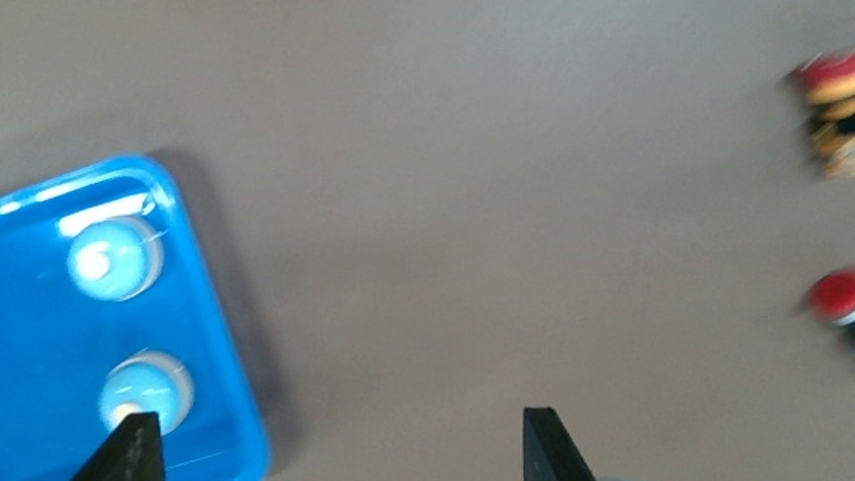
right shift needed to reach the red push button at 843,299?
Yes

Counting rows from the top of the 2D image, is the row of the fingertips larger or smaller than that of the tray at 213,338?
Larger

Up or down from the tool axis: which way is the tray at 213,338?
Down

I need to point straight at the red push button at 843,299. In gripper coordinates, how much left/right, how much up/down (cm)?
32.4 cm right, then 3.7 cm down

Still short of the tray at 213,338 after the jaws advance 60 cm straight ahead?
No

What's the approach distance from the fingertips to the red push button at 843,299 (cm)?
Around 24.1 cm

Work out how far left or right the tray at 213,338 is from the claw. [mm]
108 mm left

